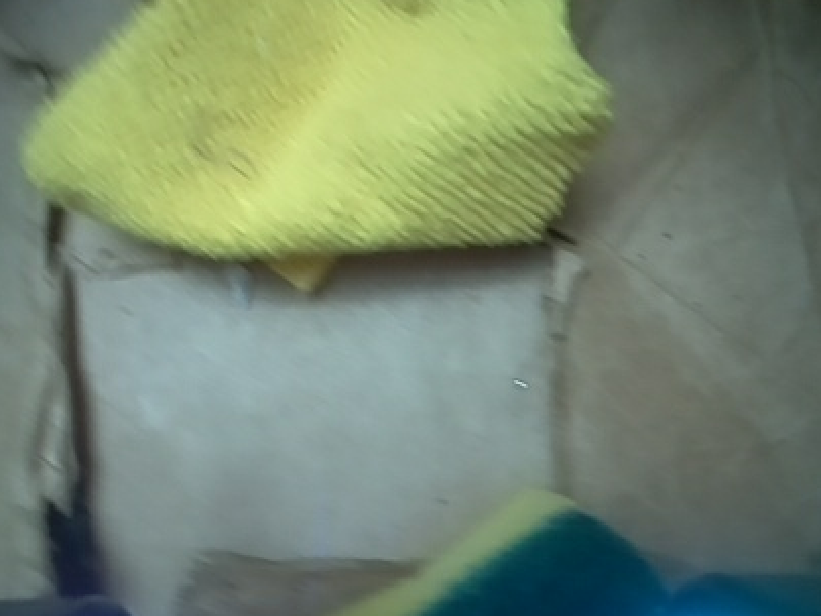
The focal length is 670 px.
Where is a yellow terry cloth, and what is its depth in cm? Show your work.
Position in the image: (336, 80)
Endpoints: (61, 96), (606, 96)
Apparent size = 606 - 61 = 545 px
Physical size ≈ 8.9 cm
Distance from the camera = focal length * physical size / apparent size = 670 * 8.9 / 545 = 10.9 cm
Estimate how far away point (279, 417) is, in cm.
14.4
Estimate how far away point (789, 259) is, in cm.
13.2
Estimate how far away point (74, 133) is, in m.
0.11
